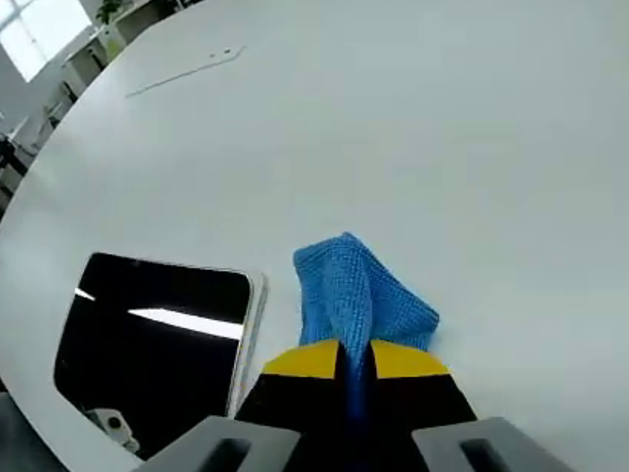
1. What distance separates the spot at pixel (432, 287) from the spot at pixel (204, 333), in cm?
14.7
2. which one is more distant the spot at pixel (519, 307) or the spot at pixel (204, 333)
spot at pixel (204, 333)
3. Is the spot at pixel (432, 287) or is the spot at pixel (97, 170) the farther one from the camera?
spot at pixel (97, 170)
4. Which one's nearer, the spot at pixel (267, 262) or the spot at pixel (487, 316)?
spot at pixel (487, 316)
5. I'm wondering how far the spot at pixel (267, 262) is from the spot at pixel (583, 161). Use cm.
24.5
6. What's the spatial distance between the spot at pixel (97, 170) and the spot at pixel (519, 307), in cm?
52.3
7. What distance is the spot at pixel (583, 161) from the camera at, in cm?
17.1
